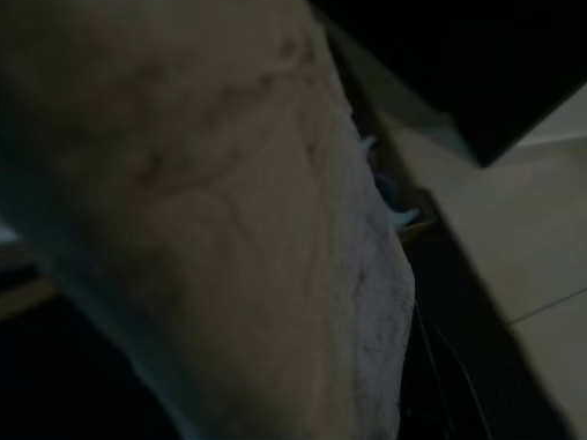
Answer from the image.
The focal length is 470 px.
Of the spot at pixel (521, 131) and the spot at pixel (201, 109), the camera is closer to the spot at pixel (201, 109).
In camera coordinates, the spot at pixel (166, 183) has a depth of 5.6 cm.
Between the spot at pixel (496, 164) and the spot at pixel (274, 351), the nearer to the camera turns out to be the spot at pixel (274, 351).
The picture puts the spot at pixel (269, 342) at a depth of 6.0 cm.
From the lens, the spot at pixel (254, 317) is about 6.0 cm away.
